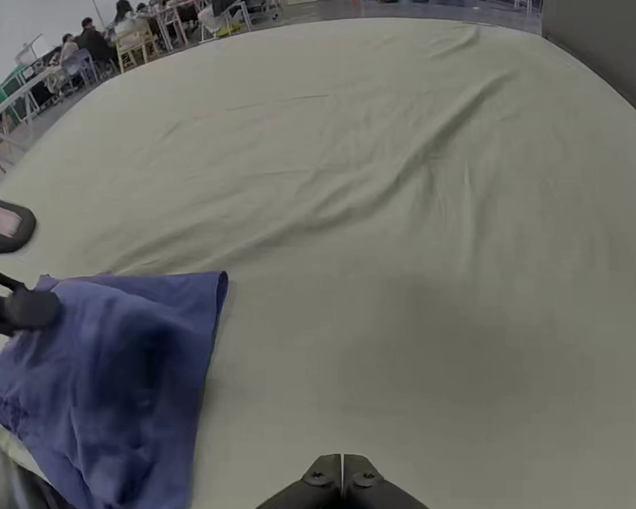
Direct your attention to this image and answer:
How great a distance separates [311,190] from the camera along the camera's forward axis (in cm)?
34.5

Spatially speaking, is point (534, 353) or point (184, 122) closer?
point (534, 353)

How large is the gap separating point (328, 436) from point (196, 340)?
0.13 meters

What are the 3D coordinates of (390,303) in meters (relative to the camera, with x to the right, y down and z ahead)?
(0.055, 0.037, 0.242)

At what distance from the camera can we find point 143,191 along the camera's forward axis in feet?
1.40

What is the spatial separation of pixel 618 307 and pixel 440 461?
0.21 m

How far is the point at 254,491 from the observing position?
0.17 meters

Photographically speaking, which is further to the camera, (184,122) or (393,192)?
(184,122)

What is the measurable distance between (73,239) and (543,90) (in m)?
0.83

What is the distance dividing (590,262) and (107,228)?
55.8 centimetres

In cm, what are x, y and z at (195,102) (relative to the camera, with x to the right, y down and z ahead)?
(-26.3, -33.5, 63.7)

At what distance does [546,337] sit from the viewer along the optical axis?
19.8 cm

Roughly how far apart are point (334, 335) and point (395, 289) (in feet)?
0.20

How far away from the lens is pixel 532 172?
0.32 m

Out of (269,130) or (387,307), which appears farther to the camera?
(269,130)

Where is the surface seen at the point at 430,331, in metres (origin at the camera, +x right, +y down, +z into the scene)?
(0.081, 0.054, 0.221)

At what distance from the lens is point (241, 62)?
793 mm

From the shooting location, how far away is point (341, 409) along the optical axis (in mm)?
199

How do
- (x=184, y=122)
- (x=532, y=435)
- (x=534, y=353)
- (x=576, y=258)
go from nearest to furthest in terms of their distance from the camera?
1. (x=532, y=435)
2. (x=534, y=353)
3. (x=576, y=258)
4. (x=184, y=122)

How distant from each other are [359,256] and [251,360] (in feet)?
0.41

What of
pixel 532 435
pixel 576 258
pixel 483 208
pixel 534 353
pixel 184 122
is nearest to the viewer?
pixel 532 435

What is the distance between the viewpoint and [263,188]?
365mm

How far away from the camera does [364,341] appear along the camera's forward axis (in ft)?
0.74
